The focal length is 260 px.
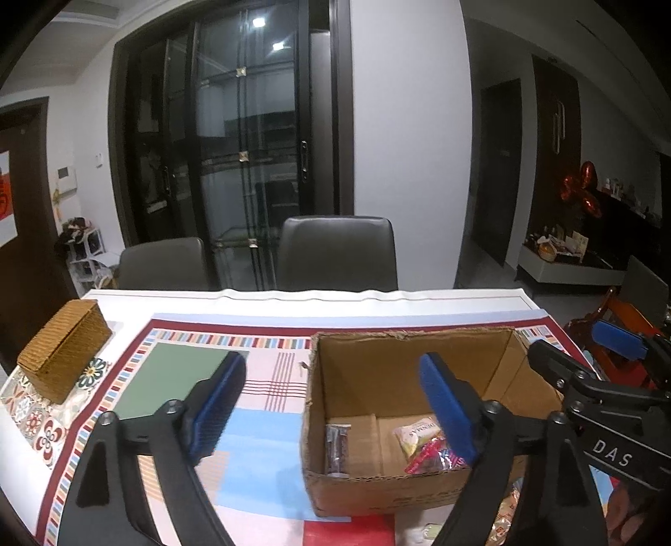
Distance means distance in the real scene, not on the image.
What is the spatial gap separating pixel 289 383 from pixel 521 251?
2503mm

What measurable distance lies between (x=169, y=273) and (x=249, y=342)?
432 millimetres

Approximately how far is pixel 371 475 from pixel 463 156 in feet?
4.340

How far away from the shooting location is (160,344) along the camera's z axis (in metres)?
0.442

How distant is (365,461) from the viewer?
0.816 feet

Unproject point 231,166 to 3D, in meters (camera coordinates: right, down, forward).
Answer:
(-0.559, -0.659, 1.246)

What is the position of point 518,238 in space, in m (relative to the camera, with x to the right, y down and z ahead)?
(1.864, -0.468, 2.068)

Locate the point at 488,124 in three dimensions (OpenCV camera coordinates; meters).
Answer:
(1.932, -1.995, 2.293)

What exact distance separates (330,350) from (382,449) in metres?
0.150

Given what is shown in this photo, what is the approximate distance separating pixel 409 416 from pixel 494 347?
14.6 cm

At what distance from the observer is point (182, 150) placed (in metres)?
1.209

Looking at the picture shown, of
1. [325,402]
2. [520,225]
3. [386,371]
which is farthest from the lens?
[520,225]

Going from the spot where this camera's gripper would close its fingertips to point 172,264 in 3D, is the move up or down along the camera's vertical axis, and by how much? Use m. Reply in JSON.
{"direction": "up", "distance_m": 0.099}

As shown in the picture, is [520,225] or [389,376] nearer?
[389,376]

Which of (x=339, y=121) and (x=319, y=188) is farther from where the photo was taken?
(x=319, y=188)

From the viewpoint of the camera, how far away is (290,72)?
976mm

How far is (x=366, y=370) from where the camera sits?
0.880 feet

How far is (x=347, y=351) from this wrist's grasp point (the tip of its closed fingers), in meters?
0.131

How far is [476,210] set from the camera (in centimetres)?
299.4

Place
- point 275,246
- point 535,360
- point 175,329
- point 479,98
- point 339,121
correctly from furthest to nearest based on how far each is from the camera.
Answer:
point 479,98 → point 275,246 → point 339,121 → point 175,329 → point 535,360

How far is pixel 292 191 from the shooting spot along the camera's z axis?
1.314 m

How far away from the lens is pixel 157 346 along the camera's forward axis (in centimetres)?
43.3

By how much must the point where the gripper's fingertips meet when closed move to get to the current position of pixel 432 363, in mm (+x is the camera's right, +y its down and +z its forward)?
(43, -1, -29)

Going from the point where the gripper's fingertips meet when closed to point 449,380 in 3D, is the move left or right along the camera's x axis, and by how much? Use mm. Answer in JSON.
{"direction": "right", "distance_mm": 46}

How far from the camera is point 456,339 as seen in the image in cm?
24.7

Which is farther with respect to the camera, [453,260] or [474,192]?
[474,192]

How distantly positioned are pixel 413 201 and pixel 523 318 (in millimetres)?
853
